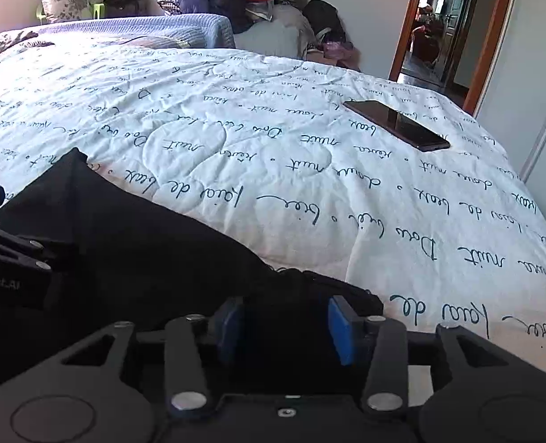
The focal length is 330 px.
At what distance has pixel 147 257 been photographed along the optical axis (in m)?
0.174

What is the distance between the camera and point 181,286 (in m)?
0.154

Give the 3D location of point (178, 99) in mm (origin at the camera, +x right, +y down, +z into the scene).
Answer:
(-127, -163, 412)

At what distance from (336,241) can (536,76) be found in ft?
3.415

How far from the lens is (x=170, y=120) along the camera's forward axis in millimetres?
363

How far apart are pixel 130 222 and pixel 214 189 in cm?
8.9

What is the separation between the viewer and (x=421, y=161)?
0.335m

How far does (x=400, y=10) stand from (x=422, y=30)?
1953 mm

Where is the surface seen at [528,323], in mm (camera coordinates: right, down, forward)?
(177, 71, 171)

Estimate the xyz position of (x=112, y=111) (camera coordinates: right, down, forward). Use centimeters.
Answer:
(-20.4, -14.0, 37.0)

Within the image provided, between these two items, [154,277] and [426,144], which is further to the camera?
[426,144]

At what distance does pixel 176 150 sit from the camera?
0.308m

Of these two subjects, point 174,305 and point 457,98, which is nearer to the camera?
point 174,305

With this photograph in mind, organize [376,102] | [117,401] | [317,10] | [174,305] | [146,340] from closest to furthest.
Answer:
1. [117,401]
2. [146,340]
3. [174,305]
4. [376,102]
5. [317,10]

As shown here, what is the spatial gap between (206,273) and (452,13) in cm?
471.0

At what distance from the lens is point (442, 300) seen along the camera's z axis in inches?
7.45

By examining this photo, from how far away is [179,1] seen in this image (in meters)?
1.700

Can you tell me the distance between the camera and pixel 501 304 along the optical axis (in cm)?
18.5

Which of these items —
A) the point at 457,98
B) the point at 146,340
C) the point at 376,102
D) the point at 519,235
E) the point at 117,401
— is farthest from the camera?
the point at 457,98

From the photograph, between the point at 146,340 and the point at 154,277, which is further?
the point at 154,277

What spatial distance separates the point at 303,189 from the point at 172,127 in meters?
0.174

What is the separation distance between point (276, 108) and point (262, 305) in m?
0.330

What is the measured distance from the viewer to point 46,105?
38.6 cm
